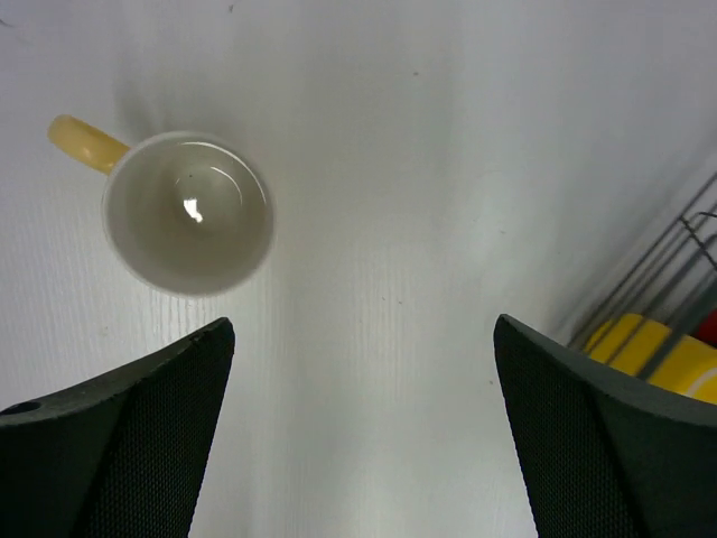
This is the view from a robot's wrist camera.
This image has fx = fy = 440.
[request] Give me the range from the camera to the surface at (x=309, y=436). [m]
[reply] Around 0.369 metres.
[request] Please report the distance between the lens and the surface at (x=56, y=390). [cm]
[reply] It's about 31.0 centimetres away.
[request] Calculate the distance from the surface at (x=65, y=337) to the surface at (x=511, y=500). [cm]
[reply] I'd say 42.6 centimetres.
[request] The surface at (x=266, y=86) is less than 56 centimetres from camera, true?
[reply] yep
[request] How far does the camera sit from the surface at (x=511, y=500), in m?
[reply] It's 0.441 metres away.
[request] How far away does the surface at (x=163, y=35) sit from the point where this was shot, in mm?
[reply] 283 millimetres, roughly.
